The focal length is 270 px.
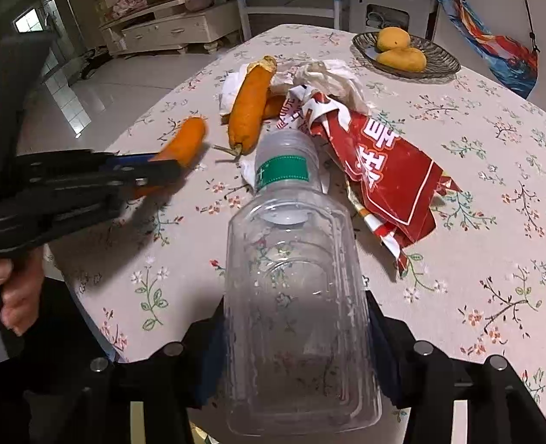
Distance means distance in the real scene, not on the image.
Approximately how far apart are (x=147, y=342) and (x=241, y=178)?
0.13 meters

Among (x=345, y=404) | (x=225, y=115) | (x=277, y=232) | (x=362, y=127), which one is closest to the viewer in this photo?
(x=345, y=404)

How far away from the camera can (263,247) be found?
0.10 meters

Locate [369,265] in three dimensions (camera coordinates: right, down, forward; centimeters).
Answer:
(5.7, 2.6, 14.9)

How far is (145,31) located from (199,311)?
2.18m

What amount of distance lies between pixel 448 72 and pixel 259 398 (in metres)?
0.36

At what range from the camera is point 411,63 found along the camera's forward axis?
0.24m

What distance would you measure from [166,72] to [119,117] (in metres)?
0.42

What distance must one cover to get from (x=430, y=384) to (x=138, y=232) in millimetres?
200

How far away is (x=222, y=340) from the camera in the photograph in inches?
3.49

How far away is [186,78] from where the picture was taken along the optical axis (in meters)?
1.23

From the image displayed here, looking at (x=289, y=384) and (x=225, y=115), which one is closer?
(x=289, y=384)

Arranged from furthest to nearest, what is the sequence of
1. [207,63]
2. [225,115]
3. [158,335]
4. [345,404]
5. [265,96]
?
1. [207,63]
2. [225,115]
3. [265,96]
4. [158,335]
5. [345,404]

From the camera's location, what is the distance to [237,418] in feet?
0.23

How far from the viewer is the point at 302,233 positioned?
102 millimetres

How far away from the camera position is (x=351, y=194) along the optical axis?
14.9cm

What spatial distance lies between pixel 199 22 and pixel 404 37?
1405mm

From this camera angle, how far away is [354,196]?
150 millimetres

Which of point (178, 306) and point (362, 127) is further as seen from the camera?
point (362, 127)

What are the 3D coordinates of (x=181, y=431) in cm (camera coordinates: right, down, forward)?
(-2.3, 4.8, 4.4)

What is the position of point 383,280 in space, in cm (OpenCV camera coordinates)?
(6.4, 3.4, 14.2)

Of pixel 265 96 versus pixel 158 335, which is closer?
pixel 158 335

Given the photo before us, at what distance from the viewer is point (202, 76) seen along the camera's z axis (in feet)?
1.00
